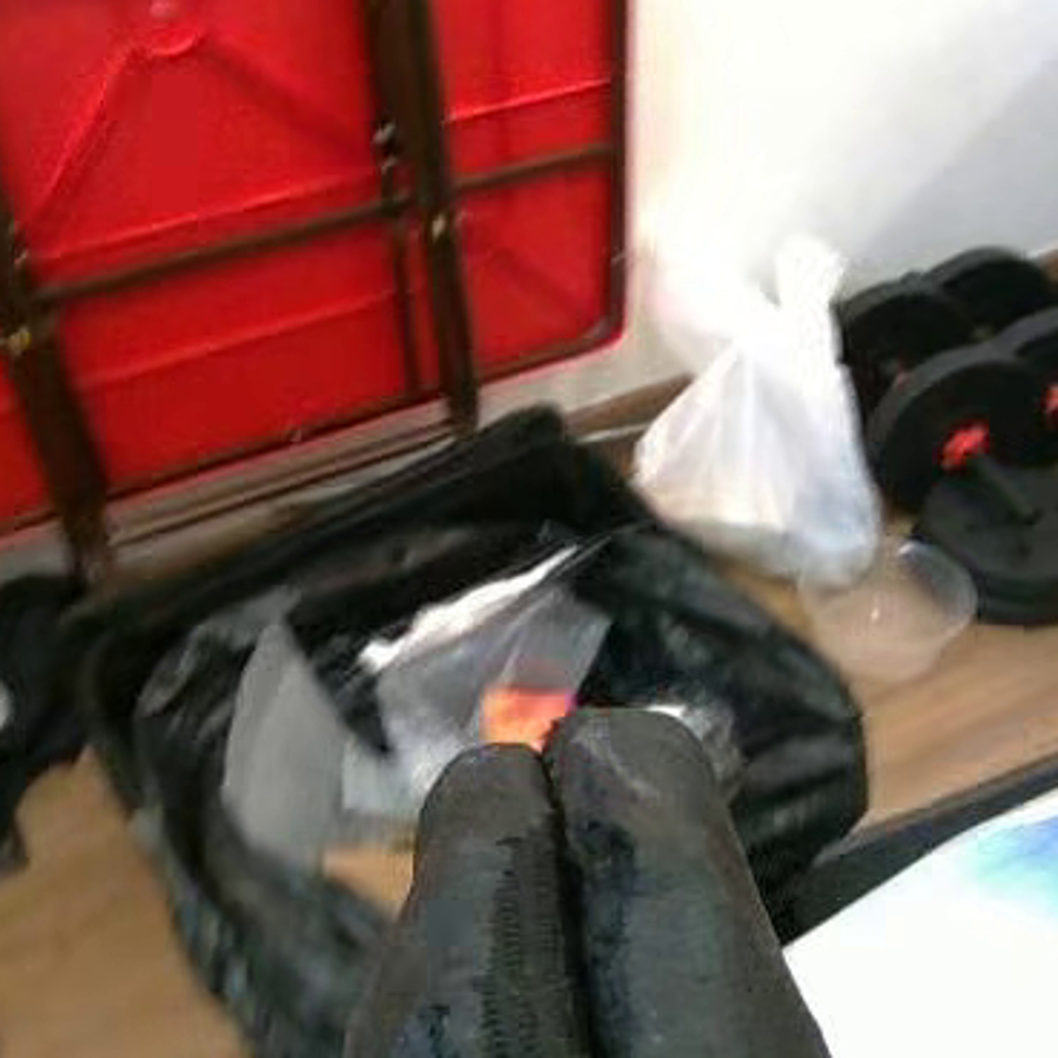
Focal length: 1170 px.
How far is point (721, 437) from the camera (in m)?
1.249
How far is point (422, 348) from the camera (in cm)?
118.5
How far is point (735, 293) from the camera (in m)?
1.236
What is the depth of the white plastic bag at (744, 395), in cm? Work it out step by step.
Actual size: about 31.8 cm
Edges: (730, 273), (766, 569)
Size in pixels = sqrt((766 - 730)^2 + (569 - 273)^2) = 298 px
Distance from the camera = focal length * actual size / size in pixels = 1170 * 31.8 / 298 = 124.9 cm
